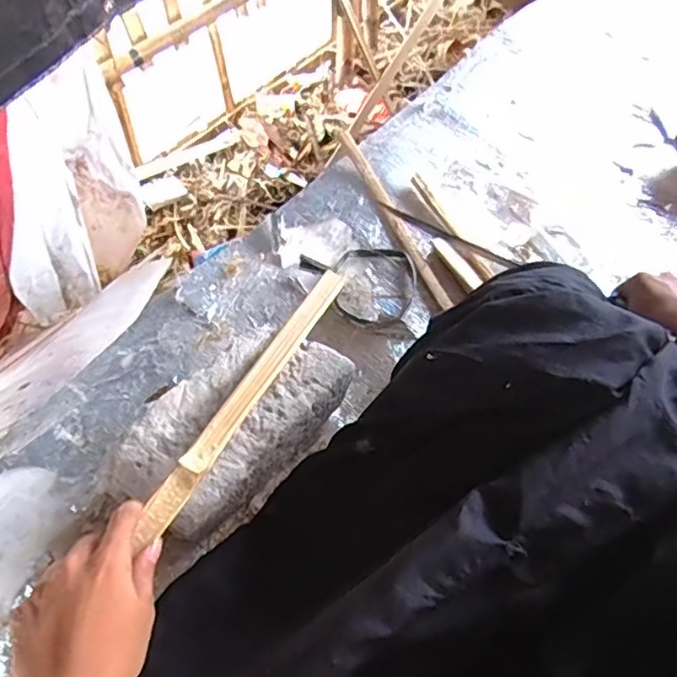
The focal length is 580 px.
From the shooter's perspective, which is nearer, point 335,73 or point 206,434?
point 206,434

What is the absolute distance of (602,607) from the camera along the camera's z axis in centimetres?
38.8

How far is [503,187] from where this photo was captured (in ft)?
2.716

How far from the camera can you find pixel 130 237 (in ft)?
4.139

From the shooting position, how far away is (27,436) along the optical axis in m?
0.629

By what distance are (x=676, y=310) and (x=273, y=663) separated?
463 millimetres

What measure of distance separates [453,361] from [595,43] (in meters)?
0.863

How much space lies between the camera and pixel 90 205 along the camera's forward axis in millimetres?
1191

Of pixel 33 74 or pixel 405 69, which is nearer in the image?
pixel 33 74

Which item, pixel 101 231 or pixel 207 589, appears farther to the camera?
pixel 101 231

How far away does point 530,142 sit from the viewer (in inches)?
34.02

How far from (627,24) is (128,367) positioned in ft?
3.410

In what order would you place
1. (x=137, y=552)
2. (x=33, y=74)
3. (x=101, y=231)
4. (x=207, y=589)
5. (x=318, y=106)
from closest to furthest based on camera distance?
(x=137, y=552), (x=207, y=589), (x=33, y=74), (x=101, y=231), (x=318, y=106)

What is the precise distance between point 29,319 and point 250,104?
76.8 centimetres

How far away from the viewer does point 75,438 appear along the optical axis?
24.36 inches

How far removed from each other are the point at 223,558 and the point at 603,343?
382 mm

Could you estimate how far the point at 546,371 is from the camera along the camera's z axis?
1.441ft

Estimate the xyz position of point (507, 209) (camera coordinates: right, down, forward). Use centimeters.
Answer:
(23.5, -17.8, 81.5)

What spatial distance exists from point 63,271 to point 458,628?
1024 millimetres

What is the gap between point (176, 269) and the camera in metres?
1.349

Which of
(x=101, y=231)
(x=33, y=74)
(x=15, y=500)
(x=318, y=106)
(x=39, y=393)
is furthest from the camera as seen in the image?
(x=318, y=106)

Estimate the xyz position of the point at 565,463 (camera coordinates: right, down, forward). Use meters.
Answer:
(0.163, 0.090, 0.407)

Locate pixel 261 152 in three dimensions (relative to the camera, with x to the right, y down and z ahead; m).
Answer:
(-0.189, -0.459, 1.488)
